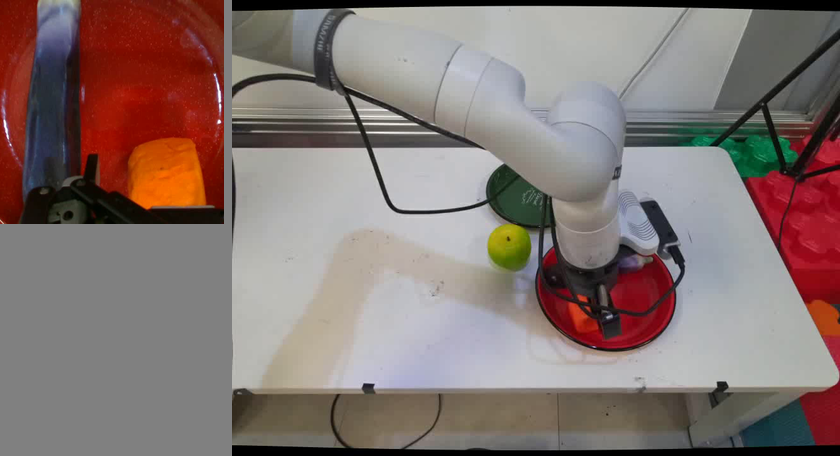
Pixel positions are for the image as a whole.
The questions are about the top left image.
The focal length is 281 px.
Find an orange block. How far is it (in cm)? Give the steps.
Position in the image: (166, 172)
Edges: (128, 175), (201, 170)
Apparent span = √((201 − 128)² + (175 − 170)²) = 73 px
Physical span ≈ 4.7 cm
Distance from the camera = focal length × physical span / apparent span = 281 × 4.7 / 73 = 18.1 cm
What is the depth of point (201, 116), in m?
0.226
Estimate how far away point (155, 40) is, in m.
0.223
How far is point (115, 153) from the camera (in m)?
0.235
